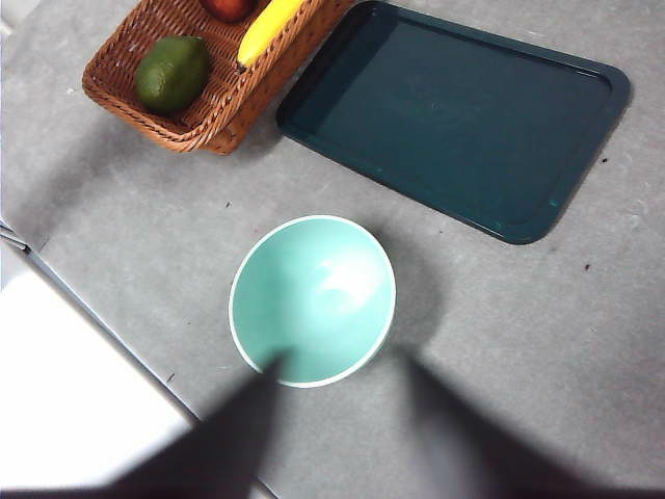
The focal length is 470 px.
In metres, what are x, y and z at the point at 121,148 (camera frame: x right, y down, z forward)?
(-0.236, -0.107, 0.506)

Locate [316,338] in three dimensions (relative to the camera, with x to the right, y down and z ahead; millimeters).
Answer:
(-19, 69, 358)

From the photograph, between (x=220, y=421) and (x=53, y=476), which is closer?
(x=220, y=421)

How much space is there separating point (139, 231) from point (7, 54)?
408mm

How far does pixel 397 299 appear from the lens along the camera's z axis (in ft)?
1.17

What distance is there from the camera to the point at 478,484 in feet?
0.22

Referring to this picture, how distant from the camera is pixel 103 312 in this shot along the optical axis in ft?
1.42

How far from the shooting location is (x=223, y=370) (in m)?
0.38

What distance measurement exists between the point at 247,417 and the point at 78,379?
0.40 m

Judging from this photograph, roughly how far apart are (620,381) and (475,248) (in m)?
0.12

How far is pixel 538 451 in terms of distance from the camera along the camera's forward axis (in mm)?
294

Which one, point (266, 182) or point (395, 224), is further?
point (266, 182)

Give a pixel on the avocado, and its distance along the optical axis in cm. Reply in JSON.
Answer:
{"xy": [171, 73], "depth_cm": 45.8}

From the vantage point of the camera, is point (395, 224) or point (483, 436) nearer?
point (483, 436)

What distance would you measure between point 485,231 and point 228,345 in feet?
0.73

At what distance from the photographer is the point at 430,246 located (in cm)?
36.4

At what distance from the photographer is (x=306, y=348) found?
0.35 metres

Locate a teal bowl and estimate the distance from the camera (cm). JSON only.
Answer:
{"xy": [313, 299], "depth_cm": 37.5}

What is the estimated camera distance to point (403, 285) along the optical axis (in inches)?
14.16
